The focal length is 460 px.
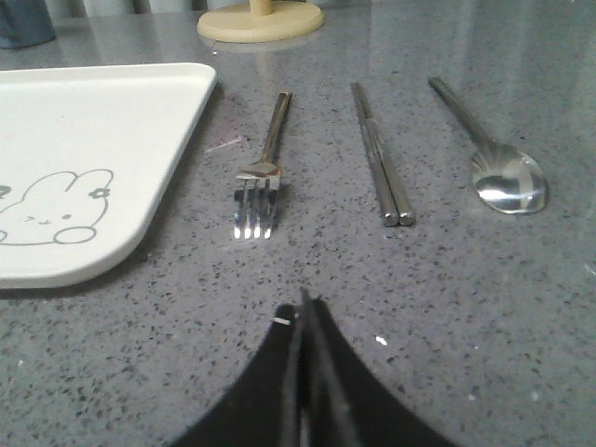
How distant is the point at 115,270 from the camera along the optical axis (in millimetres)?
208

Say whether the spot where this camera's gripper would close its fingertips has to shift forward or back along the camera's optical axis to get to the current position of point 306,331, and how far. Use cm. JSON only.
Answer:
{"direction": "back", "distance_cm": 2.0}

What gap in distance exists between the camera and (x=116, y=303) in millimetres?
192

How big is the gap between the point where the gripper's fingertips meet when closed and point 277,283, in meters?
0.079

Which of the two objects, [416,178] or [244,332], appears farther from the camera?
[416,178]

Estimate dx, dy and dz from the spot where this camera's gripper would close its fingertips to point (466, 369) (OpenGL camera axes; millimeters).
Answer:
(55, -21, -40)

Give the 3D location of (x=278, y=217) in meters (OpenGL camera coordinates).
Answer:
(-0.008, -0.002, -0.233)

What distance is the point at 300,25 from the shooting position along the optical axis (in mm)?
507

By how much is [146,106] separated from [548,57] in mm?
339

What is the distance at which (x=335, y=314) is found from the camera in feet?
0.589

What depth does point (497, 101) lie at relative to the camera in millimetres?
331

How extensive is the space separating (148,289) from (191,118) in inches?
5.70

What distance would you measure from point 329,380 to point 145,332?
0.391ft

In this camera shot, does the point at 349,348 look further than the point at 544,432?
No

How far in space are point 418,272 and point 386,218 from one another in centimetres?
3.4

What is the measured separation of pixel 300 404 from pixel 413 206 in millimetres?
165

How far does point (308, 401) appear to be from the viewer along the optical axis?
94 millimetres

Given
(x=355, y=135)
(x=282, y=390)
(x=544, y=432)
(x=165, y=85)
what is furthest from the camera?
(x=165, y=85)

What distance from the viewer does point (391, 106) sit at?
1.103 feet

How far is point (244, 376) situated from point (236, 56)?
42.5 centimetres

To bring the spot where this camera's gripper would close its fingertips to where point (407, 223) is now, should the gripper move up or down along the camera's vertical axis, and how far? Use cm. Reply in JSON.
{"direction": "up", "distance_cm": 2.7}

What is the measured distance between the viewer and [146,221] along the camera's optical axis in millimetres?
219

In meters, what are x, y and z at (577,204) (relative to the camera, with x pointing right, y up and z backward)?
(0.139, 0.004, -0.227)

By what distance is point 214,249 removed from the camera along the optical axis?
21.6 cm

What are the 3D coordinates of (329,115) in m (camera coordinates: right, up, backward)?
(0.025, 0.070, -0.331)

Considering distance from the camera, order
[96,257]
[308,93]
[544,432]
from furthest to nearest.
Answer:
[308,93] > [96,257] > [544,432]
